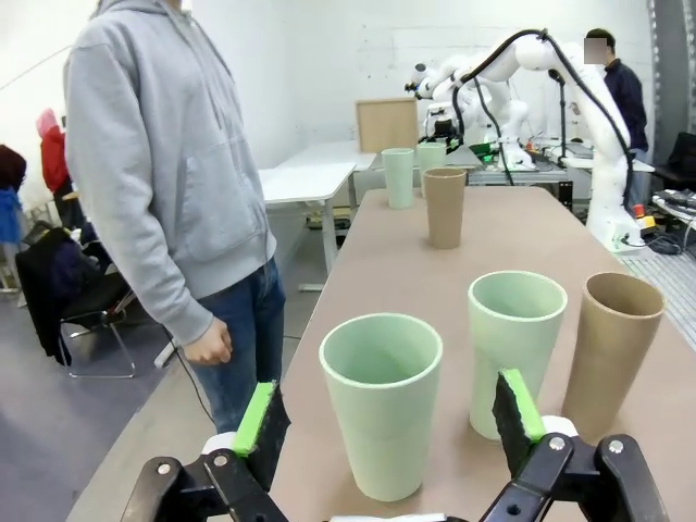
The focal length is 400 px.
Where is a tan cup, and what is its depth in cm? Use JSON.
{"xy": [446, 184], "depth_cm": 74.3}
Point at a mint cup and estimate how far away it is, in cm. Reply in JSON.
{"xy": [381, 359], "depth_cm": 32.2}
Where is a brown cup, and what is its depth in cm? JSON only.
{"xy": [624, 336], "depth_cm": 26.8}
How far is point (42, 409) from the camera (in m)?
1.59
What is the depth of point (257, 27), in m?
2.55
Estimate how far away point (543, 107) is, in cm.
306.8
